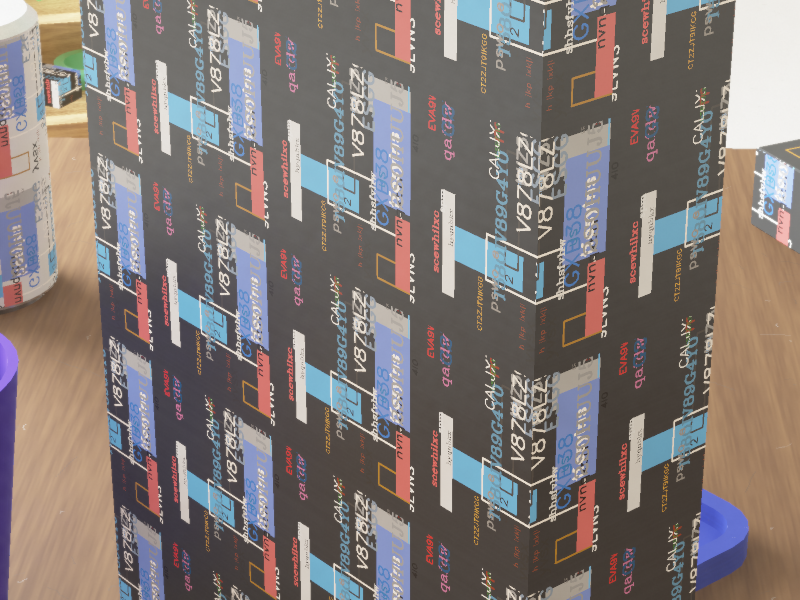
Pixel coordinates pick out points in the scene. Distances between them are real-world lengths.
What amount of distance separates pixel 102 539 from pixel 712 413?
0.24 m

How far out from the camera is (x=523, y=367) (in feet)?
1.57

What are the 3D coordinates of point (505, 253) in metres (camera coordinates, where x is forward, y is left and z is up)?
(0.473, -0.023, 0.010)

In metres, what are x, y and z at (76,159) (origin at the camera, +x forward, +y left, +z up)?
(1.043, 0.156, 0.068)

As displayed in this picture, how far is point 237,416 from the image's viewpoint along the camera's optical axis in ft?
1.91

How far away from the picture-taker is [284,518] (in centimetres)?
57.7

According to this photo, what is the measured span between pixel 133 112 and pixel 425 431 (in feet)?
0.42

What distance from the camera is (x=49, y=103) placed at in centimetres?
279.8

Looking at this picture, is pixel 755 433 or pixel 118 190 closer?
pixel 118 190

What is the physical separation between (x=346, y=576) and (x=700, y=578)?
0.18 meters

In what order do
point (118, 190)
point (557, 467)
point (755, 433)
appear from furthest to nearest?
point (755, 433), point (118, 190), point (557, 467)

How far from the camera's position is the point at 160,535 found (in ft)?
2.08

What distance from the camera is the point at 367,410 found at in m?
0.53

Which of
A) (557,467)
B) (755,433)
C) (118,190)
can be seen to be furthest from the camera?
(755,433)

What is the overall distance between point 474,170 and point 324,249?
6.6 centimetres

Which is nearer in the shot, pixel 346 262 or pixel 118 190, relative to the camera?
pixel 346 262

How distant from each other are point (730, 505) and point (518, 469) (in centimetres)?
25.8

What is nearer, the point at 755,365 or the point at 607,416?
the point at 607,416

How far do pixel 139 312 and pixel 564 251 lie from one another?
17.6 centimetres

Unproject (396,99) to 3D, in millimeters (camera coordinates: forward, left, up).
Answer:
(487, 1, 45)

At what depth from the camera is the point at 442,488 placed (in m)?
0.52

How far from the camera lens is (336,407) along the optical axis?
0.54 m

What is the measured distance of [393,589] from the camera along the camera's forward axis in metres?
0.55
